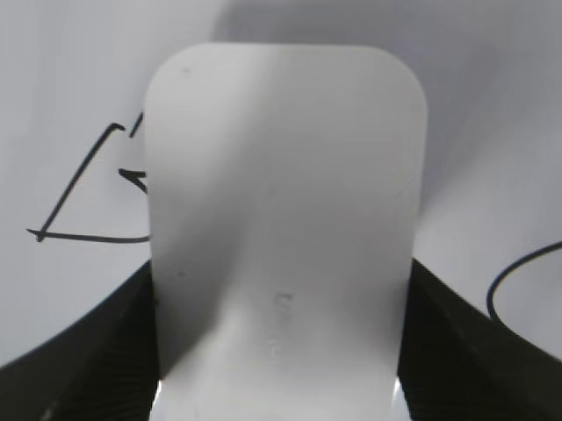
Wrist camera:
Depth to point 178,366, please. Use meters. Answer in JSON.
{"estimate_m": 0.103}
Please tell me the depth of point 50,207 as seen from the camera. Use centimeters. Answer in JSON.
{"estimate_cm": 16.8}
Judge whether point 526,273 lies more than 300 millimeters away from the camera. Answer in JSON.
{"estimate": false}
